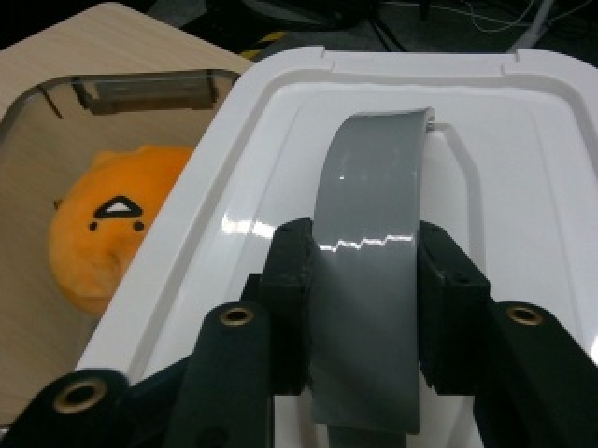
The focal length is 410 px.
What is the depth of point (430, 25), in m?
1.790
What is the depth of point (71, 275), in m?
0.237
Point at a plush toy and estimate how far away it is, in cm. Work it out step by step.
Pixel: (107, 210)
Opposite edges: (61, 290), (140, 148)
Span in the image = sqrt((140 - 61)**2 + (290 - 148)**2) = 162 px
Physical span ~ 10.2 cm
Depth = focal length * physical span / span in the image = 410 * 10.2 / 162 = 25.8 cm
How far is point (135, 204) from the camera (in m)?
0.242
